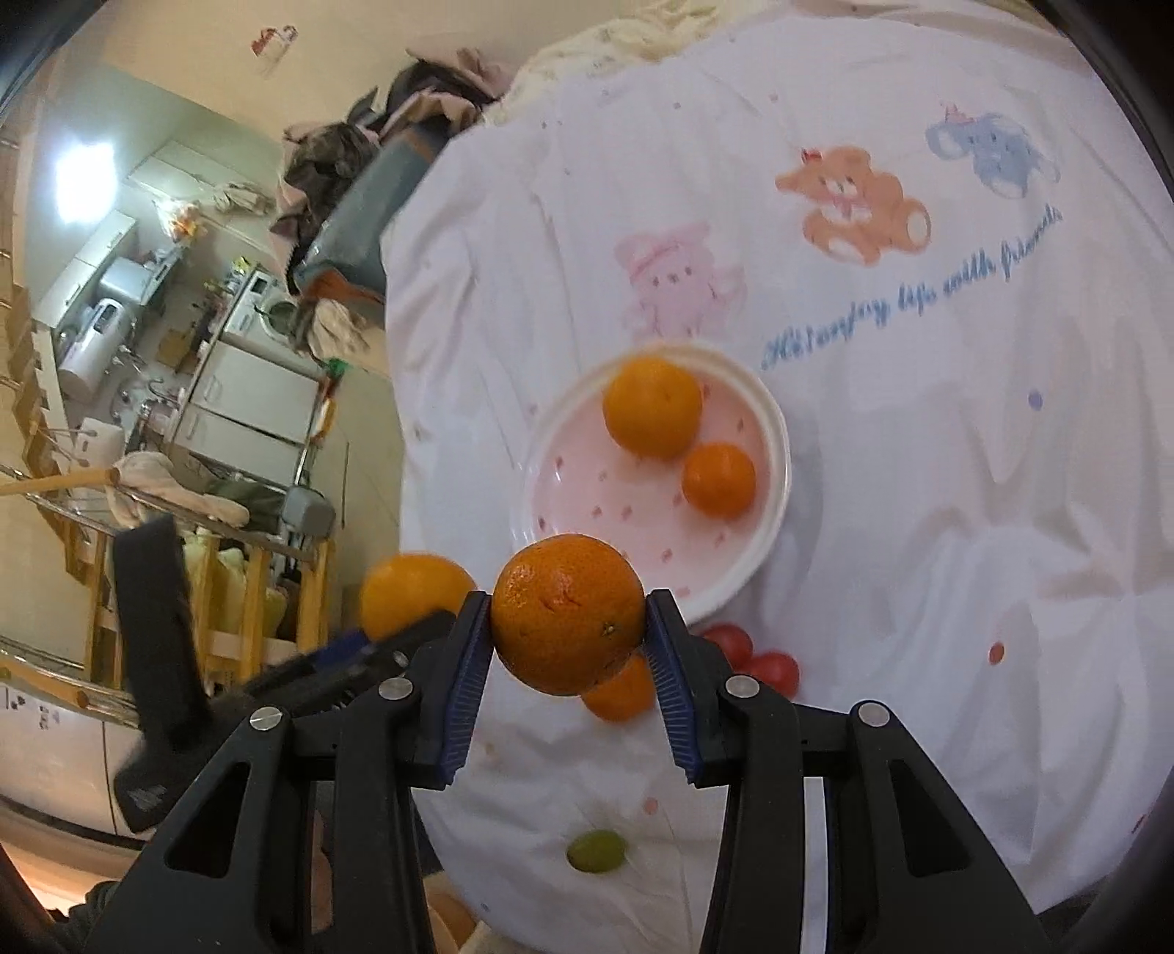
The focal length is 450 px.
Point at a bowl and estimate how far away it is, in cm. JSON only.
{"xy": [580, 500], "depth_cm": 32.7}
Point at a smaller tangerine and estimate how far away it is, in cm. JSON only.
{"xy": [567, 624], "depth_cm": 10.4}
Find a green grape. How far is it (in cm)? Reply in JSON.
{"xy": [599, 852], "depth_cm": 19.2}
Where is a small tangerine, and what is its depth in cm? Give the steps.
Location: (720, 481)
Endpoints: (719, 442), (719, 519)
Size in pixels = 519 - 442 = 77 px
True size: about 4.3 cm
Distance = focal length * true size / size in pixels = 450 * 4.3 / 77 = 25.1 cm
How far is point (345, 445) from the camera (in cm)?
195.8
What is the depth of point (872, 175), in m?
0.227
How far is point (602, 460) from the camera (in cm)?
32.8
